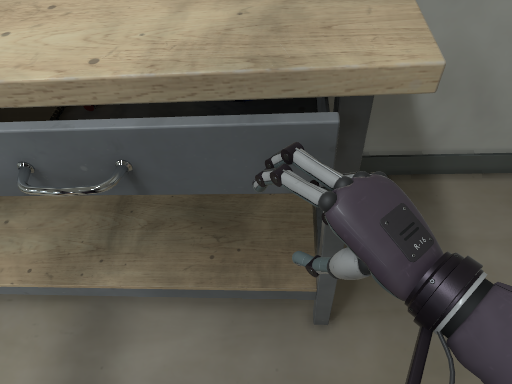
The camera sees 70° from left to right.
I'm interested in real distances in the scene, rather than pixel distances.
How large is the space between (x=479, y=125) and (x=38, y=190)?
1.319 m

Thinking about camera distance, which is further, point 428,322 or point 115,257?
point 115,257

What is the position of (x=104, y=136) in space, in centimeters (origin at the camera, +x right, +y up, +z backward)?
(-17.0, 6.2, -41.2)

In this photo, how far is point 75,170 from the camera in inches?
18.12

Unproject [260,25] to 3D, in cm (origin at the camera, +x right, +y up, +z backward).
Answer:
(0.5, 19.7, -43.4)

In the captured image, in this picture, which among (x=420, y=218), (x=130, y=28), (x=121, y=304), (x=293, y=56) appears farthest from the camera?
(x=121, y=304)

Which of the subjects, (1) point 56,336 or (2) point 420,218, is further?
(1) point 56,336

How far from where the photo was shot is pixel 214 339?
109.3 centimetres

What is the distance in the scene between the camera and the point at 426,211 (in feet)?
4.323

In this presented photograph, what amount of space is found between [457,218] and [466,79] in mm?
475

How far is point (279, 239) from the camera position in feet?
3.304

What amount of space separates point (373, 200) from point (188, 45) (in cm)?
27.5

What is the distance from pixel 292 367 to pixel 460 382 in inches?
17.44

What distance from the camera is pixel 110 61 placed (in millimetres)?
409

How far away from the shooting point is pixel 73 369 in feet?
3.514

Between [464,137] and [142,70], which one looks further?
[464,137]

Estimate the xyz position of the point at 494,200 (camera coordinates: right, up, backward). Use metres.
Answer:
(0.862, -0.031, -1.324)

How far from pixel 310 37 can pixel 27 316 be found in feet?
4.127

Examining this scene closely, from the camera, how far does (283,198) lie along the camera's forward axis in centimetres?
109.6

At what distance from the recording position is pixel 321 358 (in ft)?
3.396

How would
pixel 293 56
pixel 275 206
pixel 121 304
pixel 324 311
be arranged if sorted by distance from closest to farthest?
pixel 293 56 → pixel 324 311 → pixel 275 206 → pixel 121 304

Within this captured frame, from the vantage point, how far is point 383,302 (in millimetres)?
1122

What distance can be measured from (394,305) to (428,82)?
35.50 inches
